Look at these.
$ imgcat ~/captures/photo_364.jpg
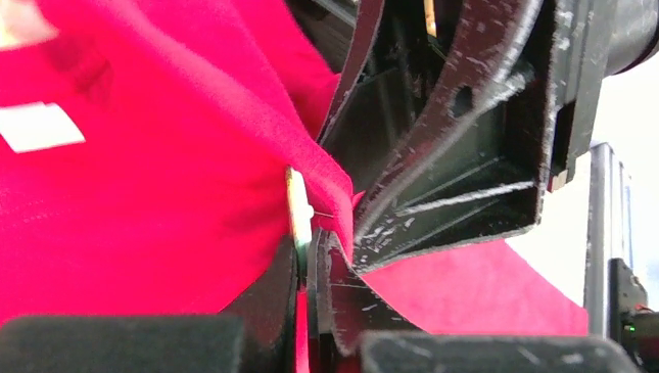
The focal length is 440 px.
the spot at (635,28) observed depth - 14.5 cm.
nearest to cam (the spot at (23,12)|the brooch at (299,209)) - The brooch at (299,209).
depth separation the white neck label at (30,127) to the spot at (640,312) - 31.4 cm.
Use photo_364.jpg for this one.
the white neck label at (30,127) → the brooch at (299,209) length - 12.8 cm.
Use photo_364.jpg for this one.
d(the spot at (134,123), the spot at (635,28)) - 18.5 cm.
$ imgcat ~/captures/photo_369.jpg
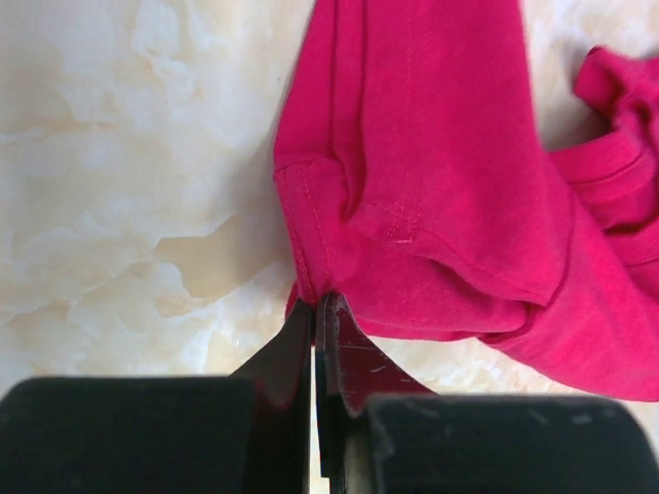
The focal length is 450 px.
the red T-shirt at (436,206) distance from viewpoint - 16.1 cm.
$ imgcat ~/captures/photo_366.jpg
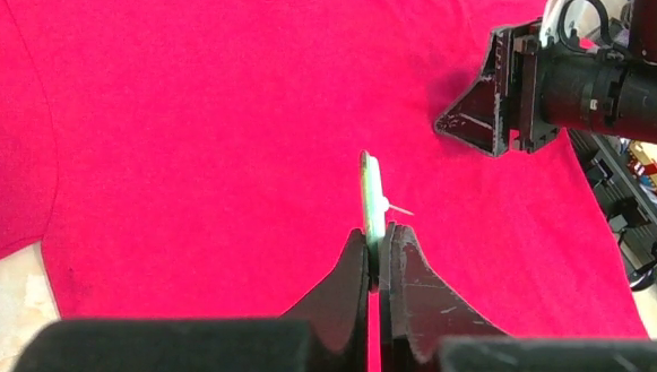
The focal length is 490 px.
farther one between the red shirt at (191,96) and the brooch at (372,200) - The red shirt.
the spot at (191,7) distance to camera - 37.8 cm.
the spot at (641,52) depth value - 28.2 cm.
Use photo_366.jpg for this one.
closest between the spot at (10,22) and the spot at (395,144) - The spot at (10,22).
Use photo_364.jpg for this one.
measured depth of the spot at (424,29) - 16.4 cm.
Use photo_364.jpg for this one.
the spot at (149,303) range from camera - 18.1 cm.
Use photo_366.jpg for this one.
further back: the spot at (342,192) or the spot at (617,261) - The spot at (617,261).
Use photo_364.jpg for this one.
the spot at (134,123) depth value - 18.0 cm.
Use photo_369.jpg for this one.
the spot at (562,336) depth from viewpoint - 19.7 cm.
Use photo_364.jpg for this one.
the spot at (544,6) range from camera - 11.0 cm.
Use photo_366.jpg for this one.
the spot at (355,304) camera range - 8.9 cm.
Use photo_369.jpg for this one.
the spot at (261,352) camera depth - 9.6 cm.
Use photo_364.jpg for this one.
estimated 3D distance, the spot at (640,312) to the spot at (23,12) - 60.2 cm.
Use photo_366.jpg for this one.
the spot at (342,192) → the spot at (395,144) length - 7.2 cm.
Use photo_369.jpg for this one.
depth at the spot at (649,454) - 3.2 cm.
